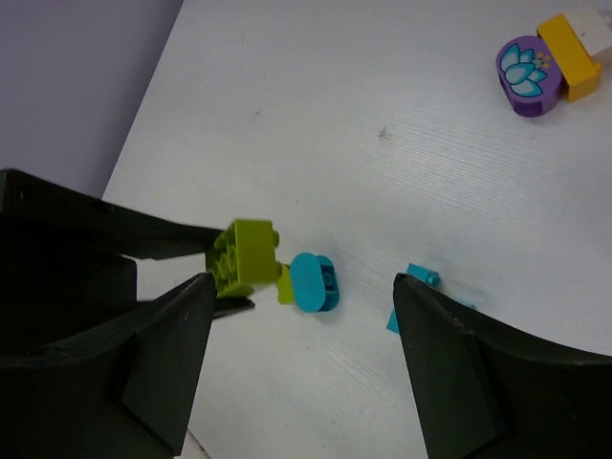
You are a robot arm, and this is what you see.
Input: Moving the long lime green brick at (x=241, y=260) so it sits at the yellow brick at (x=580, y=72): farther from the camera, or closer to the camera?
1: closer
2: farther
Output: 2
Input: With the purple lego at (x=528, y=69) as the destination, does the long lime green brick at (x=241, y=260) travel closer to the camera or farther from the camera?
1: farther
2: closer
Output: 1
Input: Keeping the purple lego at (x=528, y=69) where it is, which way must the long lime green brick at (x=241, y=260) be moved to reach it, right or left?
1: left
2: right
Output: 2
